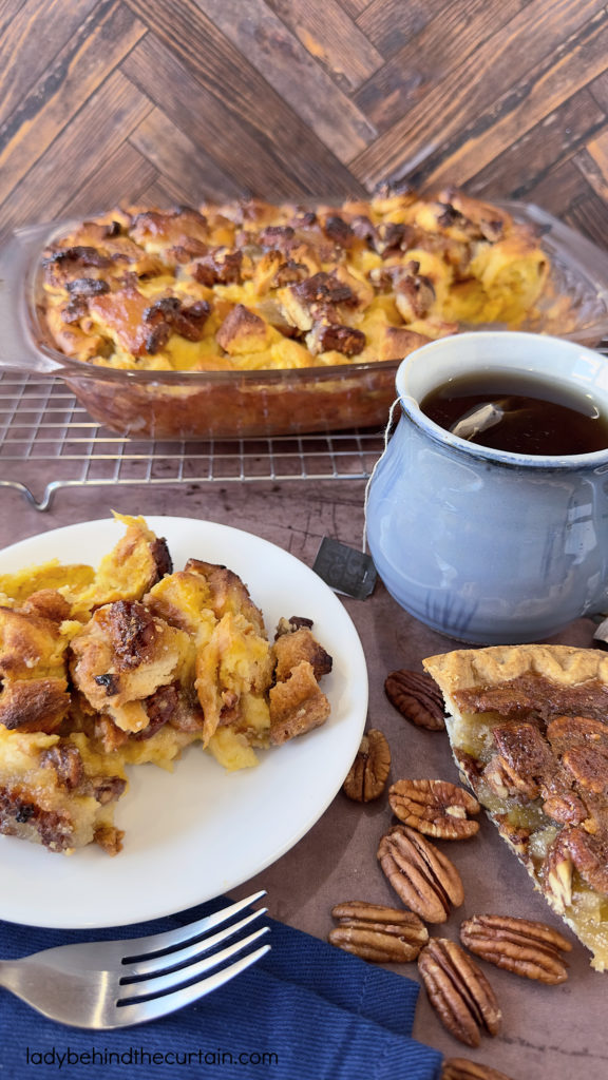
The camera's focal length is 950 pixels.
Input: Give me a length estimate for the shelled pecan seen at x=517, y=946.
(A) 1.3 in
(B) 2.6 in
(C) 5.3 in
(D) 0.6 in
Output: A
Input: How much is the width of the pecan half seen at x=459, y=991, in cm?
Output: 1.7 cm
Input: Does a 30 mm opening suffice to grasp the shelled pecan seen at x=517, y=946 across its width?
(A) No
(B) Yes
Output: B
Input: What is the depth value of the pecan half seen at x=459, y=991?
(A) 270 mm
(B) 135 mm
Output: A
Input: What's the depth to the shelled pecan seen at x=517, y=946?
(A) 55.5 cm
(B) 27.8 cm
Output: B
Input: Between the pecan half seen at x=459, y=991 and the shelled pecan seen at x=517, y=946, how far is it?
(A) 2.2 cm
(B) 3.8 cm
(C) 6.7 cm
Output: A
